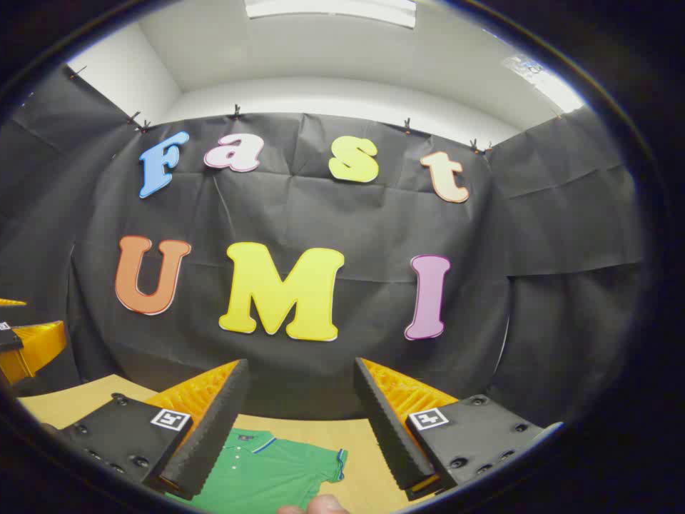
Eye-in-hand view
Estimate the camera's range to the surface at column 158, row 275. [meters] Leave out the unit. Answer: 0.546
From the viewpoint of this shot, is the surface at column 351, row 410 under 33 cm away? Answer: nope
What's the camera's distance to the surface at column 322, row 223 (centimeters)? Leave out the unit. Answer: 72.5
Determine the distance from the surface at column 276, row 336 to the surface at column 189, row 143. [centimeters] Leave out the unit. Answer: 92.8
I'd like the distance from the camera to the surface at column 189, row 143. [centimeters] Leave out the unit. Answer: 69.5
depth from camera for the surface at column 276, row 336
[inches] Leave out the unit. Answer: 23.4
